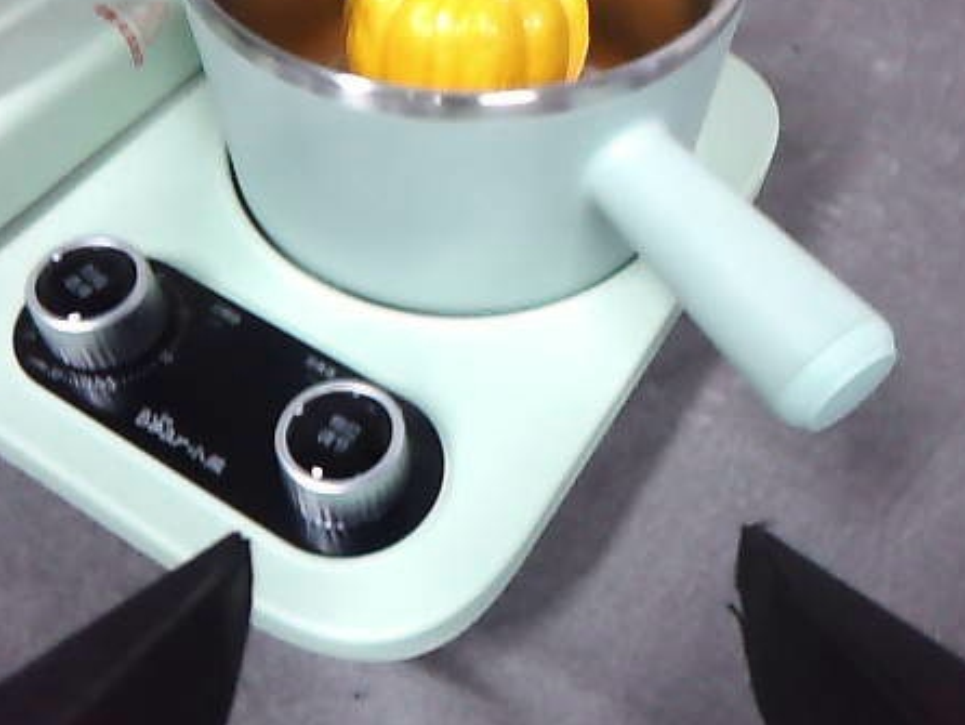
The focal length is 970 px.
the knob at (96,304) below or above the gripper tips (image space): Above.
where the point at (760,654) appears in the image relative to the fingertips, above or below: Below.
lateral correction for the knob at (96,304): Left.
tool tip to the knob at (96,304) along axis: 14 cm.
